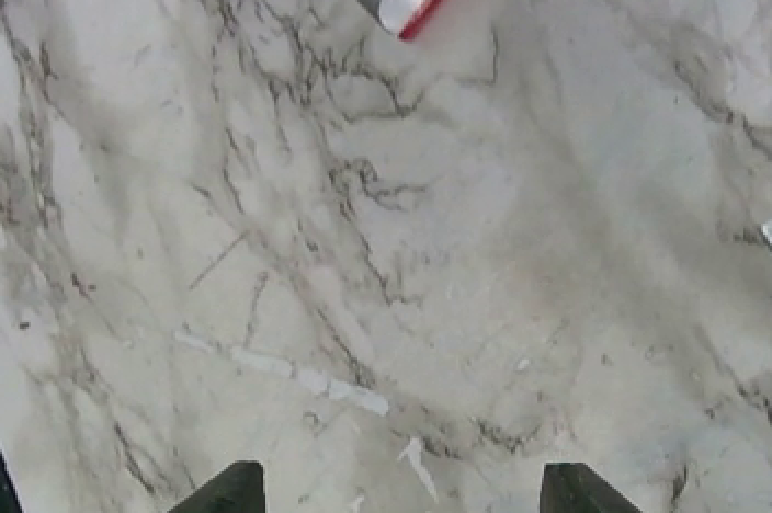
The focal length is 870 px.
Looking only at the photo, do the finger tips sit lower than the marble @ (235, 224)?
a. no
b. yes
b
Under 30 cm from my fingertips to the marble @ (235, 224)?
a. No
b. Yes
b
